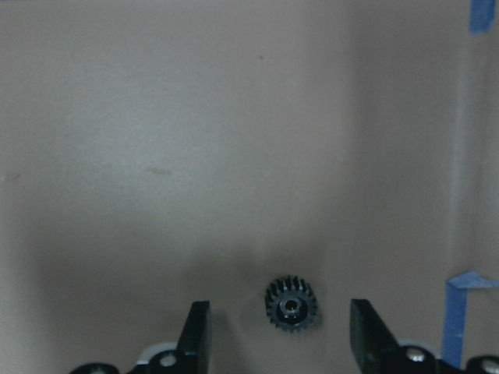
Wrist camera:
will need to grip the gear, how wide is it
a. 2.2 centimeters
b. 1.1 centimeters
c. 4.5 centimeters
a. 2.2 centimeters
So how far away from us is the gear in this picture?
a. 22.2 centimeters
b. 15.6 centimeters
b. 15.6 centimeters
